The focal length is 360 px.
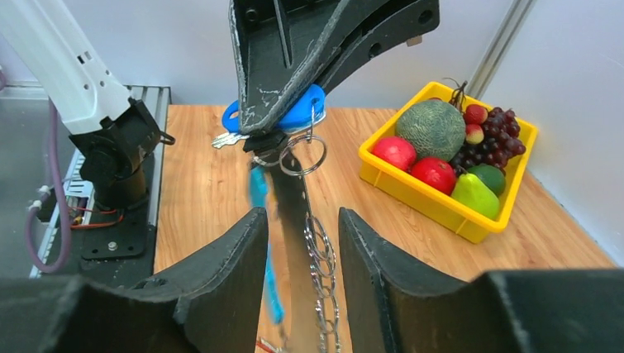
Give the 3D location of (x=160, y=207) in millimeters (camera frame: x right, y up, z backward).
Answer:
(-216, -45, -503)

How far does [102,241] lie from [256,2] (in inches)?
15.39

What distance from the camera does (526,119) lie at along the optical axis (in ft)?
2.53

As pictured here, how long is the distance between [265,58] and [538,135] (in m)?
0.76

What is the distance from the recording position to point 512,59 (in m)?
0.80

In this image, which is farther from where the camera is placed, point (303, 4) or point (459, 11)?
point (459, 11)

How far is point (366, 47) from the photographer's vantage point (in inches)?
6.82

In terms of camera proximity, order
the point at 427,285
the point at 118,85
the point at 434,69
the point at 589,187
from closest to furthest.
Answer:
the point at 427,285 → the point at 118,85 → the point at 589,187 → the point at 434,69

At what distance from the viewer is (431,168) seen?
0.57 metres

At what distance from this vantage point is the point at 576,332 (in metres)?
0.03

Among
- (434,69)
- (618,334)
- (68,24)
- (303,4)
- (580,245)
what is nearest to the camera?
(618,334)

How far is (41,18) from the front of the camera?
12.69 inches

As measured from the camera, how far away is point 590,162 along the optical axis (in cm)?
64.7

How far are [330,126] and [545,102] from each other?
44.4 cm

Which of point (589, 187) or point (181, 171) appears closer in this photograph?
point (181, 171)

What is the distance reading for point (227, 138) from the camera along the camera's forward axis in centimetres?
15.4

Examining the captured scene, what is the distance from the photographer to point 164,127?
63.7 cm

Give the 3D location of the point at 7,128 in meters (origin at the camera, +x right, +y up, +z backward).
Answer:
(-0.489, 0.077, -0.555)

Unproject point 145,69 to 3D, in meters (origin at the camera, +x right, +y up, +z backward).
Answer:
(-0.328, 0.210, -0.691)

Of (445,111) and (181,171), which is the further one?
(445,111)

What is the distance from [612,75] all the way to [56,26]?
811 mm

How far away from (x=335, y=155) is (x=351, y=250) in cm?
54.6

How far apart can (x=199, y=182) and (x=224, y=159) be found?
0.07 meters
